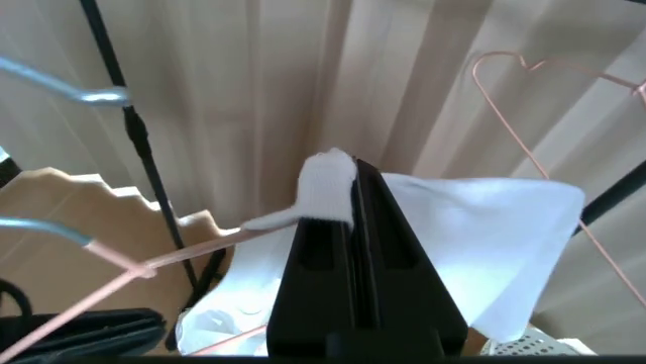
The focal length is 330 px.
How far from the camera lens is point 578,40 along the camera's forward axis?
0.484 m

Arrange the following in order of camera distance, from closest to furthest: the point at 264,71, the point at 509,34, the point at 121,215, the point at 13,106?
the point at 509,34 < the point at 264,71 < the point at 13,106 < the point at 121,215

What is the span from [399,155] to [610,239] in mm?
536

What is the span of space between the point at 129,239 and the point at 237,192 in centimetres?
60.1

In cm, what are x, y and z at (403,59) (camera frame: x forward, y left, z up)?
(60.5, -15.0, 23.1)

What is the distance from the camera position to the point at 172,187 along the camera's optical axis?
3.878 ft

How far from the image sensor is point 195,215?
51.99 inches

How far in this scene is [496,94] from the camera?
0.596 m

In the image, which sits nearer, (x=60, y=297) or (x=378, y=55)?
(x=378, y=55)

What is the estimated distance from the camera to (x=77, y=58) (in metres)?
0.786

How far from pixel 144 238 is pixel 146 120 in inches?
25.34

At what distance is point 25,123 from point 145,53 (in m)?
0.695

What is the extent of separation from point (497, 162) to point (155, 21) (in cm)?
77.8

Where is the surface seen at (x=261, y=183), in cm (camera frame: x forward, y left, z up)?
(101.8, 19.1, -0.3)

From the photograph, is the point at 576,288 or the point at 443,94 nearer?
the point at 443,94

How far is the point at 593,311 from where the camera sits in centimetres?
96.8

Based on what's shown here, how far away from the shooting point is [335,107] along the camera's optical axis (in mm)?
723

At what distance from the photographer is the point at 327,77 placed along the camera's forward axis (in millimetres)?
669

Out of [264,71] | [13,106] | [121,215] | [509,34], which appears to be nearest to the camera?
[509,34]

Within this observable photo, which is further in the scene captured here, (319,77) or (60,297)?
(60,297)

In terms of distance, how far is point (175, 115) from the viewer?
86.9 centimetres

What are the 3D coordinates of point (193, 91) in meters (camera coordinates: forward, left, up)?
(0.790, 0.319, 0.223)

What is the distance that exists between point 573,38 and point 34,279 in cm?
170.4
